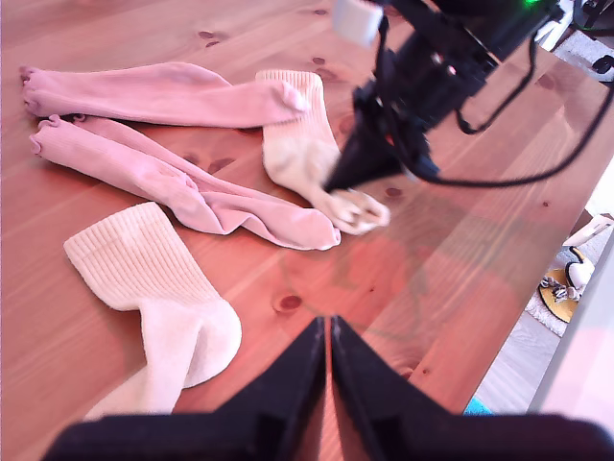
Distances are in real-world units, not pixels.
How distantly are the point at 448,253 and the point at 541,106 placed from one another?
0.302m

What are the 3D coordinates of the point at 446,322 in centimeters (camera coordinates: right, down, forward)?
(10.6, 6.9, 34.6)

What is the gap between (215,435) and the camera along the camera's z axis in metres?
0.055

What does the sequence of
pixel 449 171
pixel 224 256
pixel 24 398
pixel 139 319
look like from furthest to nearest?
pixel 449 171, pixel 224 256, pixel 139 319, pixel 24 398

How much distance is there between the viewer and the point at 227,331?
0.971 ft

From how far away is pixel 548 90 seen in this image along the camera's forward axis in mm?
583

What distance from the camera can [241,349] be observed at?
0.979 ft

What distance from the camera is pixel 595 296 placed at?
39.1cm

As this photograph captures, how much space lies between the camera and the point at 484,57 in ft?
0.912

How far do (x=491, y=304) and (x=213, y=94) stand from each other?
0.314m

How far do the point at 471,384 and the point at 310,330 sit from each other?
24.7 cm

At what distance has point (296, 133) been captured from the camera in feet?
1.346

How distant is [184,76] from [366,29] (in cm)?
21.6

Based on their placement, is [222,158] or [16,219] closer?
[16,219]

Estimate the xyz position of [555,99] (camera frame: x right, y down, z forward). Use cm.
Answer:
(31.9, -18.0, 57.4)

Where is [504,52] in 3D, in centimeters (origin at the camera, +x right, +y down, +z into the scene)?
(11.9, -11.5, 27.3)

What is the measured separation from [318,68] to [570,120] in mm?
327

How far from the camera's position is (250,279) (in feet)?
1.082

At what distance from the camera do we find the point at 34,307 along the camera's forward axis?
0.284 metres

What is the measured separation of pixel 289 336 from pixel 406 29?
18.66 inches

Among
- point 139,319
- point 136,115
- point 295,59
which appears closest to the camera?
point 139,319

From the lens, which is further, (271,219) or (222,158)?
(222,158)
